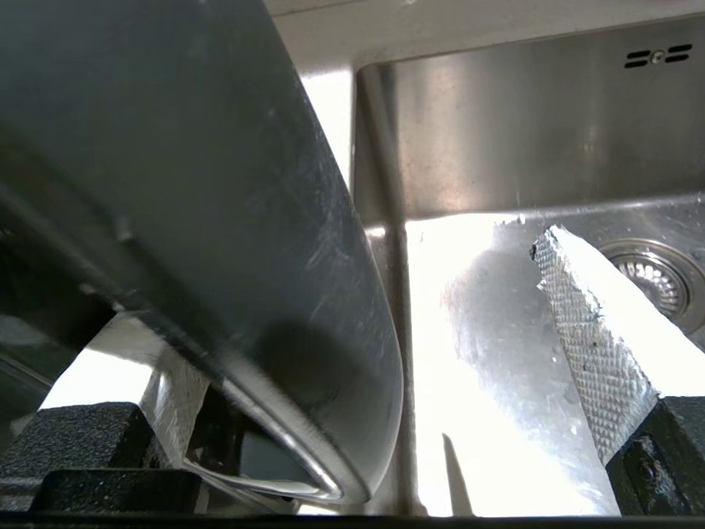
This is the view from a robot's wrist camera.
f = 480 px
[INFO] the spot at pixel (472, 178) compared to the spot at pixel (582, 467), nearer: The spot at pixel (582, 467)
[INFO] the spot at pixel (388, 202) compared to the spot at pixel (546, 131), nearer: The spot at pixel (546, 131)
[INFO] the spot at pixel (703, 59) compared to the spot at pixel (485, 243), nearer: The spot at pixel (703, 59)
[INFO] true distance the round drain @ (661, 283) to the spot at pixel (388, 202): 287 mm
